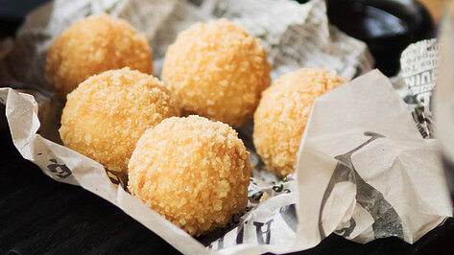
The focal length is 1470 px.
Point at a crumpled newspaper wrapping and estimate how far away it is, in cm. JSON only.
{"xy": [342, 123], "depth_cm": 47.2}
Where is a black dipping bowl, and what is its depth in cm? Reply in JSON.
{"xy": [371, 16], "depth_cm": 58.9}
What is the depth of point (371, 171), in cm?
47.1
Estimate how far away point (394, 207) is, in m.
0.47
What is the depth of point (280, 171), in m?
0.51
